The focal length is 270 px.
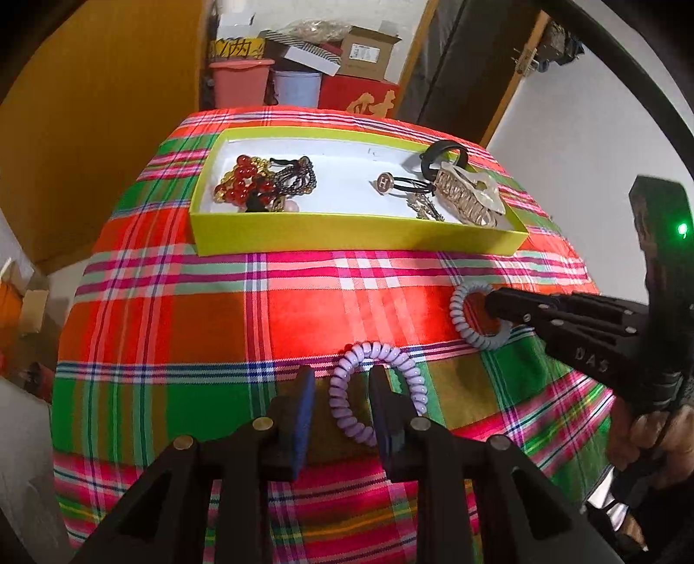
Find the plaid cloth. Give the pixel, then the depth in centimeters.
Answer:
(217, 313), 13.5 centimeters

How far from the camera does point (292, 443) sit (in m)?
0.071

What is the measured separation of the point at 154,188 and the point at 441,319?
26.2 cm

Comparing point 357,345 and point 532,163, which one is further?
point 532,163

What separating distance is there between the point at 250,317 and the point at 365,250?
3.64 inches

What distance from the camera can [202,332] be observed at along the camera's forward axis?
0.127 meters

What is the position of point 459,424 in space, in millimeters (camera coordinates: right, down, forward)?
(64, 67, 128)

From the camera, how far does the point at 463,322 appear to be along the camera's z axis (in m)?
0.164

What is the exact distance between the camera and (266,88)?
0.729 meters

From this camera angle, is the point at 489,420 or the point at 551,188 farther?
the point at 551,188

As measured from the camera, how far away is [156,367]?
11.0 centimetres

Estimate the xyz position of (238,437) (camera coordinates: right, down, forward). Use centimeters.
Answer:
(-3.2, 4.1, 7.0)

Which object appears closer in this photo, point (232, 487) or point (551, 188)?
point (232, 487)

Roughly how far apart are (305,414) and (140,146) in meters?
0.803

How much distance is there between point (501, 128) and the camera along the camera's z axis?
1428 millimetres

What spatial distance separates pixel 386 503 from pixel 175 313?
148 millimetres

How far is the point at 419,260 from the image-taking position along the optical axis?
7.54 inches

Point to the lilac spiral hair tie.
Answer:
[338,392]

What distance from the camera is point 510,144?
142.2 centimetres
